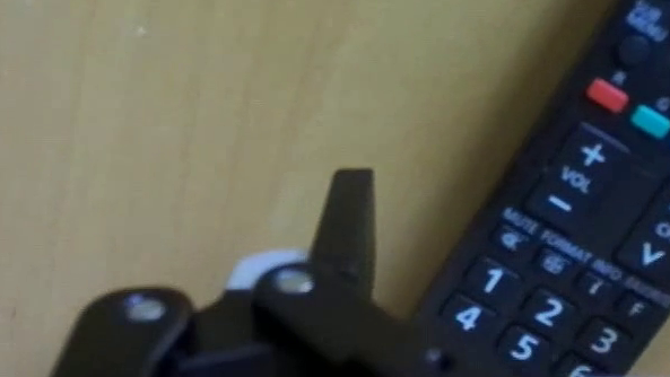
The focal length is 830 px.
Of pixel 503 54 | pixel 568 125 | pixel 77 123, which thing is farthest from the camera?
pixel 77 123

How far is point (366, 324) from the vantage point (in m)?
0.10

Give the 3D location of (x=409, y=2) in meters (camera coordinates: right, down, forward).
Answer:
(0.018, -0.044, 0.193)

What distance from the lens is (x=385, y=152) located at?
8.15 inches

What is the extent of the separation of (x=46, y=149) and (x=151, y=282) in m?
0.04

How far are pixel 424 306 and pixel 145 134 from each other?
0.08 metres

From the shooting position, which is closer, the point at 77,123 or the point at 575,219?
the point at 575,219

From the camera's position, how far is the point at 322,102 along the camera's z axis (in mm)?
204

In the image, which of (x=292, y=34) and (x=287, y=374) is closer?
(x=287, y=374)

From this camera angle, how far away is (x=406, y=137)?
20.5 centimetres

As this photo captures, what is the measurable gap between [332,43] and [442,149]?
0.04 meters

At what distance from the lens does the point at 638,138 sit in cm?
17.0

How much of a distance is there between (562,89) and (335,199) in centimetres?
6.1

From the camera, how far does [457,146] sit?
0.668 ft

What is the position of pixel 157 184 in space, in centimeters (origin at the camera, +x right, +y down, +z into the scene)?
(-4.4, -0.1, 21.8)

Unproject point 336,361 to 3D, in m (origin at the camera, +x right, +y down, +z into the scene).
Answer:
(0.000, 0.020, 0.097)

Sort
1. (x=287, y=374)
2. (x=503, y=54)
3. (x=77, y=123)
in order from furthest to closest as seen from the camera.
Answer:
(x=77, y=123) > (x=503, y=54) > (x=287, y=374)

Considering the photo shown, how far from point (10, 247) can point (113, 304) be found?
129mm

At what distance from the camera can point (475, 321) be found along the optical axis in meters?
0.19

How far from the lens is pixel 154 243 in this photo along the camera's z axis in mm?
224

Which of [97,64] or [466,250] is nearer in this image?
[466,250]

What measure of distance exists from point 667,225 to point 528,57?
51 millimetres

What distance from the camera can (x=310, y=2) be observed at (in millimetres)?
196
